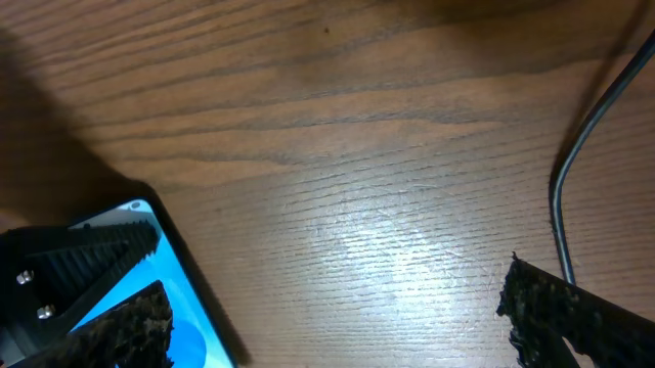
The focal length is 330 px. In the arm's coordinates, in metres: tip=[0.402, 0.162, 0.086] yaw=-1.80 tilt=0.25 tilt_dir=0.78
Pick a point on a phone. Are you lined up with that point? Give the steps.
Phone: at (197, 349)
Spot straight below the gripper: (362, 196)
Gap right in the image ≈ -0.112 m
Gap up in the image ≈ -0.123 m
Image right, in the arm's axes = (cos(yaw), sin(yaw)) = (cos(-1.80), sin(-1.80)) = (-0.227, -0.974)
Image up, in the arm's axes = (-sin(yaw), cos(yaw)) = (0.974, -0.227)
Move = gap right × image right + gap up × image up = -0.112 × (-0.227, -0.974) + (-0.123) × (0.974, -0.227) = (-0.094, 0.137) m
Target = tip + move = (0.402, 0.162) + (-0.094, 0.137) = (0.308, 0.299) m
Distance to move = √((-0.094)² + 0.137²) = 0.166 m
Lined up (within 0.02 m)? 0.166 ≥ 0.02, so no
